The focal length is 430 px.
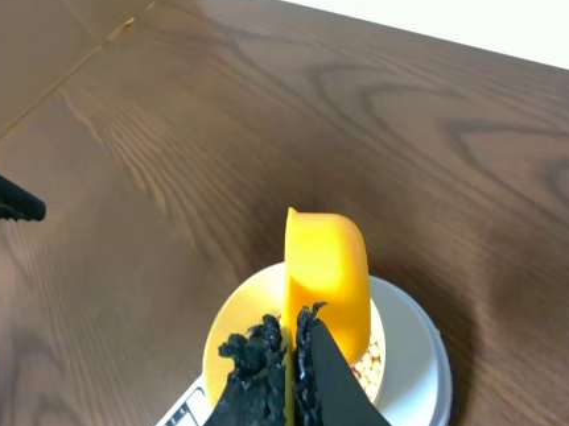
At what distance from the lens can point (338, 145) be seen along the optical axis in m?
0.449

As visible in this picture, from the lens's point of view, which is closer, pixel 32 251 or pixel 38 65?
pixel 32 251

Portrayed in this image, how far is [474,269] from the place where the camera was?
1.073 feet

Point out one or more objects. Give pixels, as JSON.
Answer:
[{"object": "scoop", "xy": [329, 267]}]

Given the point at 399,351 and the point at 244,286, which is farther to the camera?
the point at 244,286

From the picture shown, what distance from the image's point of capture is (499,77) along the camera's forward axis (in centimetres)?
41.3

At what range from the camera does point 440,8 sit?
444 mm

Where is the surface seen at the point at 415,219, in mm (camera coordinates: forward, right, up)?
(369, 112, -6)

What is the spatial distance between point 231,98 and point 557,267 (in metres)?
0.422

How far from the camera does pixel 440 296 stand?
32.7 cm

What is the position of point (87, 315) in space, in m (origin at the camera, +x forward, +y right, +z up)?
(0.460, -0.213, -0.111)

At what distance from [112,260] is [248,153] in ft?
0.656

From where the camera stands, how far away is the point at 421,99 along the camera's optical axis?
43.8 centimetres

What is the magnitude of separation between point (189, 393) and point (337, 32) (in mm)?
461

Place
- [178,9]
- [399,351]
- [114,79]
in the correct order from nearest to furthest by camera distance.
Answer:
[399,351], [114,79], [178,9]

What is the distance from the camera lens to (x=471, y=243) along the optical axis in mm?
339

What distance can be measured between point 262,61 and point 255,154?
0.174 metres

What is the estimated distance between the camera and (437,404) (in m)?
0.259
